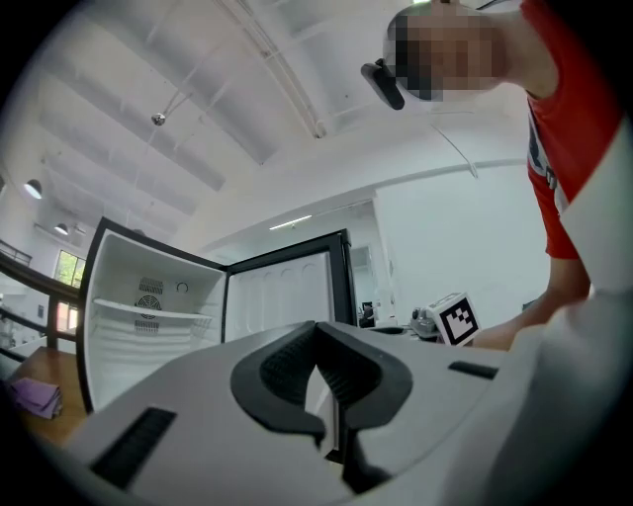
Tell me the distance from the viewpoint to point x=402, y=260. 1145 millimeters
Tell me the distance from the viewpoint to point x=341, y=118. 1857 millimeters
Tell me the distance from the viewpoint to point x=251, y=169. 2735 millimeters
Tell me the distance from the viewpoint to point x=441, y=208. 1103 millimeters
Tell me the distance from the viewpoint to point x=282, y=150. 2433 millimeters
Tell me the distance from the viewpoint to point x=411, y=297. 1028 millimeters
